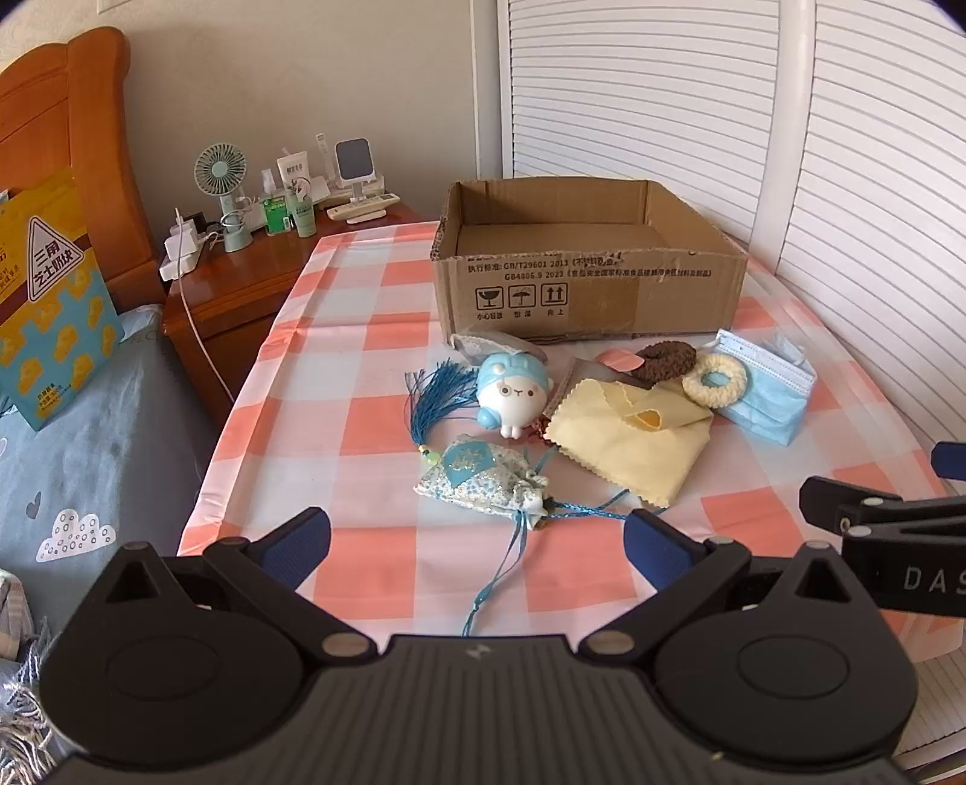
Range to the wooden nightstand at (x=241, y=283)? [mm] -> 620 millimeters
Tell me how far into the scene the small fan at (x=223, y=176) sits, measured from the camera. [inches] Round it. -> 26 inches
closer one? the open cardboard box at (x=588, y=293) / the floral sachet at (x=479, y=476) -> The floral sachet
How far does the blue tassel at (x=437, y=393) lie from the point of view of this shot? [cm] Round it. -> 32 centimeters
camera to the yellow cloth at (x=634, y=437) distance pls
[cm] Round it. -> 25 centimeters
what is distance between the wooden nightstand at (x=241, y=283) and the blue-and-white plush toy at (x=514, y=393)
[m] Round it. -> 0.56 meters
